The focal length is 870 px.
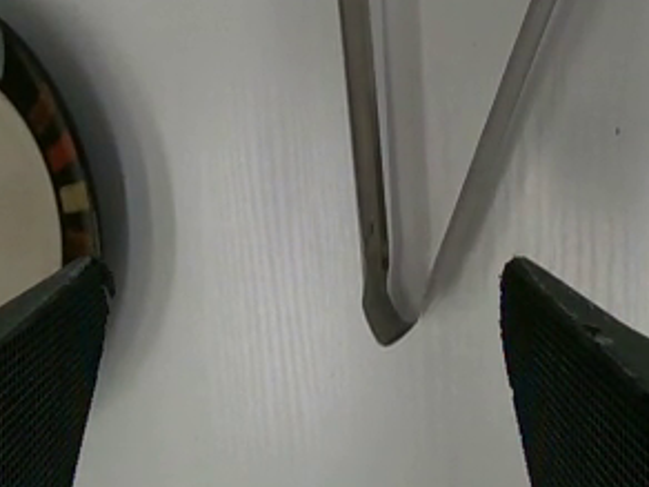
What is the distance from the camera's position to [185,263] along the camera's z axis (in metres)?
0.357

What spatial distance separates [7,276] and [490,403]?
0.218 meters

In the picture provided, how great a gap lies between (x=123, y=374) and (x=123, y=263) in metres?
0.049

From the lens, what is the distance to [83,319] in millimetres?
134

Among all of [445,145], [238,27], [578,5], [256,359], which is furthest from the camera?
[256,359]

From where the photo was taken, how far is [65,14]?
1.184 feet

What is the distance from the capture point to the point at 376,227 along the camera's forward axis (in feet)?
1.026

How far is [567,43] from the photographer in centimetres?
27.2

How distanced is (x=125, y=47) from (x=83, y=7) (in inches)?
1.09

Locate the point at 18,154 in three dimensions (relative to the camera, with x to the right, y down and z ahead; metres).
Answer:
(-0.132, -0.039, 0.374)

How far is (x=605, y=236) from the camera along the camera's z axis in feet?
0.918

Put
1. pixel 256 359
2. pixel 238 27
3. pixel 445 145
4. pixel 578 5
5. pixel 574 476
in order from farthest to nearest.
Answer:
pixel 256 359
pixel 238 27
pixel 445 145
pixel 578 5
pixel 574 476

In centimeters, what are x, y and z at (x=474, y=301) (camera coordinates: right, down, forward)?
(5.2, 1.9, 30.4)

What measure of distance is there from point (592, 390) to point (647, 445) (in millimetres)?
15

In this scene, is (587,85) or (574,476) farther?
(587,85)

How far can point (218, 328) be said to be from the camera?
1.166 feet

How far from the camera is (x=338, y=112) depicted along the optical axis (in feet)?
1.026

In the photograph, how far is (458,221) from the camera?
0.301 metres

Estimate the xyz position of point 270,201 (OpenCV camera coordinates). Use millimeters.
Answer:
(-21, -17, 333)

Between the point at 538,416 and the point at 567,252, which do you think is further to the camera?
the point at 567,252

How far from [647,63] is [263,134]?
14.0cm

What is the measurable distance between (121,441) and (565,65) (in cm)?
24.8

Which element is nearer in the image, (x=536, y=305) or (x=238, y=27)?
(x=536, y=305)
